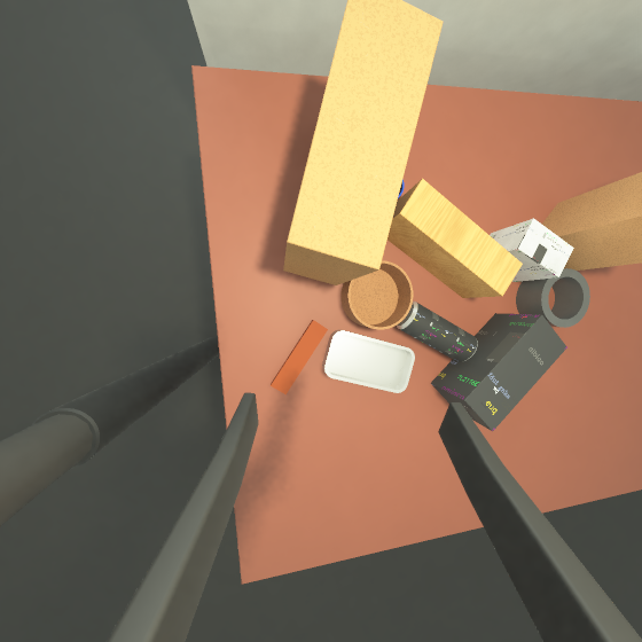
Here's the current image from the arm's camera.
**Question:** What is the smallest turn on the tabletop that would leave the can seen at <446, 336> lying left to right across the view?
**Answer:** 28 deg.

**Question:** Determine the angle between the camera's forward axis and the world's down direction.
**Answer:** 10 deg.

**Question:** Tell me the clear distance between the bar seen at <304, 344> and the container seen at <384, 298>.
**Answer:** 4.2 centimetres.

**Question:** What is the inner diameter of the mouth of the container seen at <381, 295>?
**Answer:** 9.9 centimetres.

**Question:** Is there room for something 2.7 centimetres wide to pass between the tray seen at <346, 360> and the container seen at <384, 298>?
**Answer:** Nope.

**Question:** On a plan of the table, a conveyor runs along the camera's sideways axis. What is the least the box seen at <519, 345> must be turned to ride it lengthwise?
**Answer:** 44 deg.

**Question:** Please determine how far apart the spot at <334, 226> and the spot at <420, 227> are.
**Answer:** 18.1 centimetres.

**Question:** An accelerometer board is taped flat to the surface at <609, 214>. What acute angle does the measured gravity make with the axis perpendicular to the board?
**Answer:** 90 deg.

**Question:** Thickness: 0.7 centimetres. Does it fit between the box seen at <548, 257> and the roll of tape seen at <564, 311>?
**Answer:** Yep.

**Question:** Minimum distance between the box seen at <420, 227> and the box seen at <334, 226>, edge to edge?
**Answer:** 4.5 centimetres.

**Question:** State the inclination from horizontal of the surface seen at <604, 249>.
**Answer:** 90 deg.

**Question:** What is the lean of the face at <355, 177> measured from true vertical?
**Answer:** 90 deg.

